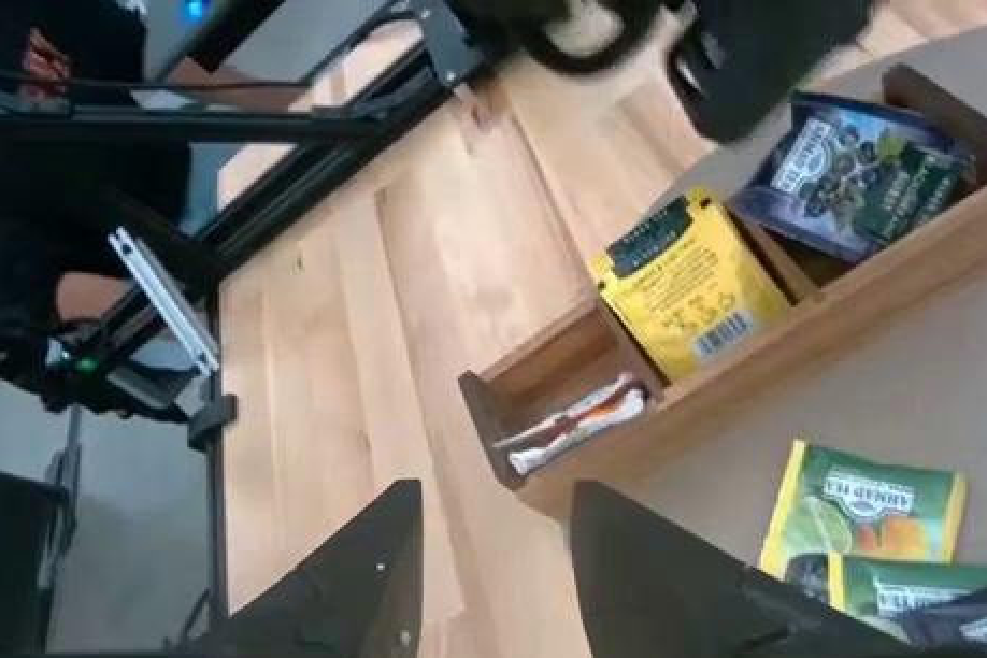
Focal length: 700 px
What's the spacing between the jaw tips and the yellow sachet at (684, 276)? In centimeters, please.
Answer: Approximately 25.6 centimeters
